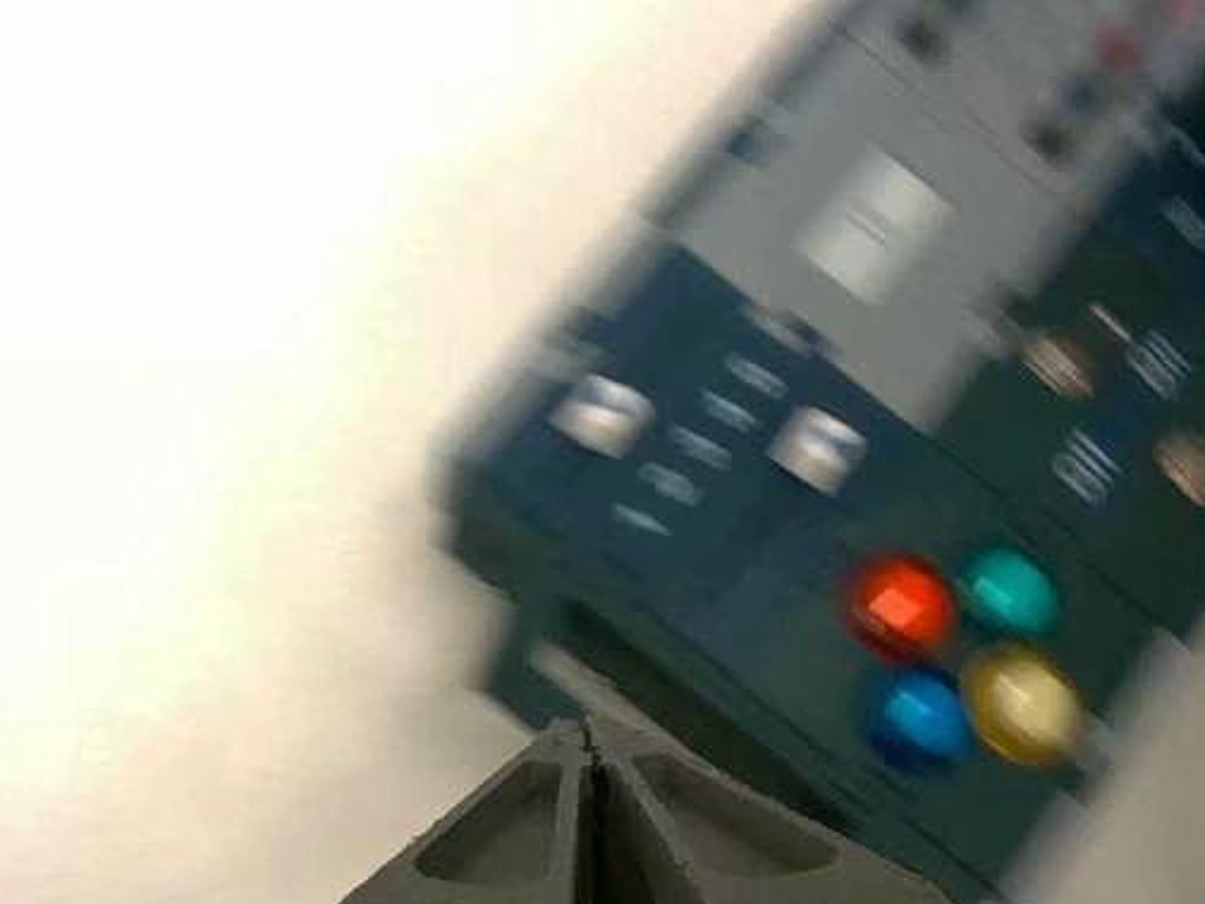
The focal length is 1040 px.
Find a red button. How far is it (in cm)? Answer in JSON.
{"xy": [897, 603], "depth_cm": 30.9}
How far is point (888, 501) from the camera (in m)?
0.323
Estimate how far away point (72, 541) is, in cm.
37.4
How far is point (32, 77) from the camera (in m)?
0.406
